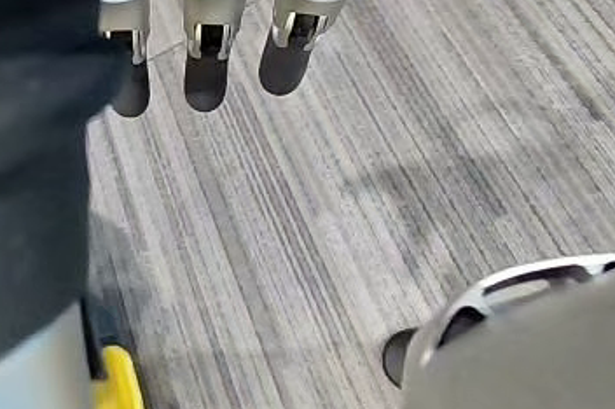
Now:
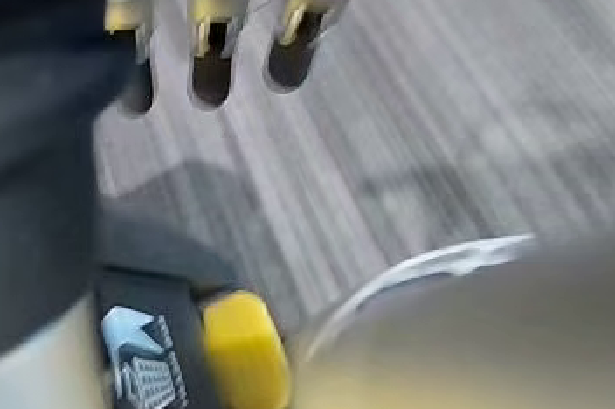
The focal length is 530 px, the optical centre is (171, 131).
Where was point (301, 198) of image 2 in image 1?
[179, 244]
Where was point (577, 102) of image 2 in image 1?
[409, 169]
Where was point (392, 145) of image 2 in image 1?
[258, 199]
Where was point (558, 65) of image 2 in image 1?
[397, 134]
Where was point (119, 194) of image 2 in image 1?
hidden
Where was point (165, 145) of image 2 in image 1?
hidden
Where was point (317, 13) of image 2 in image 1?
on the gripper
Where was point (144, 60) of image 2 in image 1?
on the gripper
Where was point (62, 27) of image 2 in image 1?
on the gripper
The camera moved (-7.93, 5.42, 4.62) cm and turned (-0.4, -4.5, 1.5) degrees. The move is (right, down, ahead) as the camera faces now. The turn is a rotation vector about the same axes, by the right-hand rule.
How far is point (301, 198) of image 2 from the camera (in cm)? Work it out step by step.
In image 1: (179, 244)
Lens distortion: small
Without the rotation = (179, 244) rotated by (0.4, 4.5, -1.5) degrees = (224, 240)
Shift in x = 224 − 301 = -77 px
Pixels from centre = 224 − 171 = 53 px
Depth = (focal length × move right − pixels from centre × move ahead) / shift = (530 × (-7.93) − 53 × 4.62) / (-77) = (-4202.9 − 244.86) / (-77) = -4447.76 / (-77) = 57.8 cm
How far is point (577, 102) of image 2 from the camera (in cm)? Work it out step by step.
In image 1: (409, 169)
Lens distortion: small
Without the rotation = (409, 169) rotated by (0.4, 4.5, -1.5) degrees = (462, 160)
Shift in x = 462 − 577 = -115 px
Pixels from centre = 462 − 171 = 291 px
Depth = (focal length × move right − pixels from centre × move ahead) / shift = (530 × (-7.93) − 291 × 4.62) / (-115) = (-4202.9 − 1344.42) / (-115) = -5547.32 / (-115) = 48.2 cm
